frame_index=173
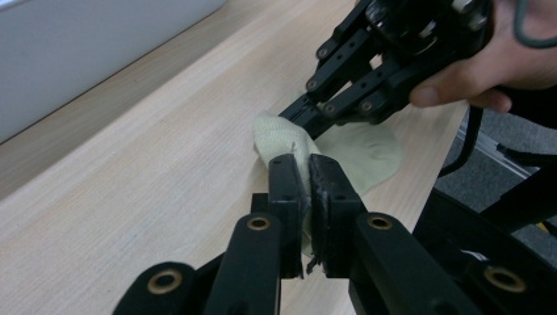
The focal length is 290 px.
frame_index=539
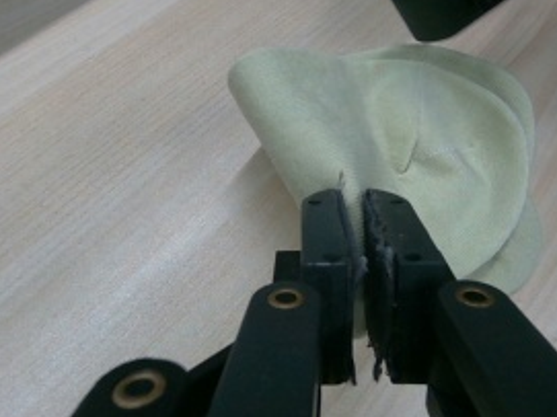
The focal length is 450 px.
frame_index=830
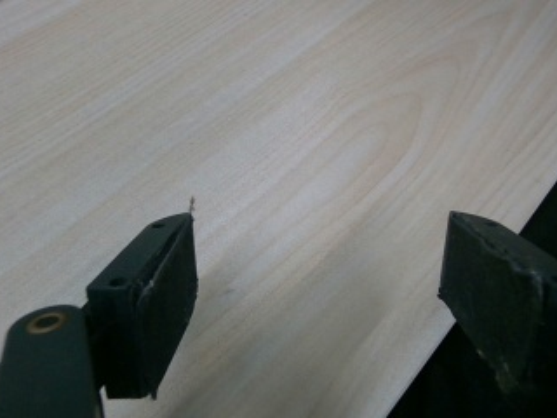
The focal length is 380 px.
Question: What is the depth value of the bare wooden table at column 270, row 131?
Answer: 14.3 centimetres

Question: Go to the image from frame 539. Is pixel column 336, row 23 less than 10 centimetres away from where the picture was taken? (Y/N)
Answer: N

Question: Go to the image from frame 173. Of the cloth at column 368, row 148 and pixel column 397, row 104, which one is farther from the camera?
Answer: the cloth at column 368, row 148

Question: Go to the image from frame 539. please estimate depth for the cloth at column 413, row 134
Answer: 13.8 centimetres

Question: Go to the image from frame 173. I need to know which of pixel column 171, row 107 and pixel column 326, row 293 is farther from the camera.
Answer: pixel column 171, row 107

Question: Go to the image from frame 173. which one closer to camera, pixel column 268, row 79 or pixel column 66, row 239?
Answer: pixel column 66, row 239

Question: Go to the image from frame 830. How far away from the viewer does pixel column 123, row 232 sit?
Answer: 12.4 centimetres

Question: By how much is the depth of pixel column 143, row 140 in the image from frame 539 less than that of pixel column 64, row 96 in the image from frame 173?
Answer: 3.0 centimetres

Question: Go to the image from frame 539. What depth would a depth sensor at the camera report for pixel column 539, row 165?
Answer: 16.1 centimetres

